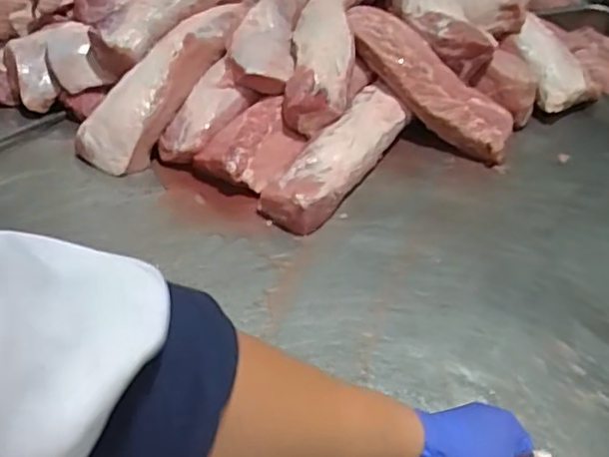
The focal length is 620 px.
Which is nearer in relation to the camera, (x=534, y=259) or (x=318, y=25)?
(x=534, y=259)

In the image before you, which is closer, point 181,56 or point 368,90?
point 181,56

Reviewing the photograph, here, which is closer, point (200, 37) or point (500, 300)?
point (500, 300)

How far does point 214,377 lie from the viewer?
0.29 metres

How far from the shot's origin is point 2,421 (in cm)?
22.0

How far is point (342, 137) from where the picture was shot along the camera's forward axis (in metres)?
0.92

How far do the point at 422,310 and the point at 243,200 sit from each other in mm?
307

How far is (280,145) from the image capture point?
94.2cm

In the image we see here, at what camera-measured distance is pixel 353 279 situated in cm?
76.3

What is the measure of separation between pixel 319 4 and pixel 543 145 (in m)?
0.45

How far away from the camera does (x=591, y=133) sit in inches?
42.91

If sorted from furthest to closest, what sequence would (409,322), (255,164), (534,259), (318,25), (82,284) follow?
(318,25) > (255,164) > (534,259) > (409,322) > (82,284)

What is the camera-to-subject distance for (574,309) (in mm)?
751

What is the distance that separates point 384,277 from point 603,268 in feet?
0.96

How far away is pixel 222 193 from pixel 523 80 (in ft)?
1.80

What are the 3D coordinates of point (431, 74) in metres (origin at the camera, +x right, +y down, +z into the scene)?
(0.209, -0.253, 1.025)

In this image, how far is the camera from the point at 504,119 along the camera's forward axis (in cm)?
102.3

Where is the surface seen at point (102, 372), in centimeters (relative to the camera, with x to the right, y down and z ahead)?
(-8.1, 5.8, 24.9)

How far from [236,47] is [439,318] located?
545 millimetres

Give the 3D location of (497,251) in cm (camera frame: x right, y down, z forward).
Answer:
(25.6, 3.1, 82.5)

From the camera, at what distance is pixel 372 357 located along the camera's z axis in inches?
26.62

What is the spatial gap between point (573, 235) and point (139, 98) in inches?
25.66

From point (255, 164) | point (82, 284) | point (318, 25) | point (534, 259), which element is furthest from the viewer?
point (318, 25)
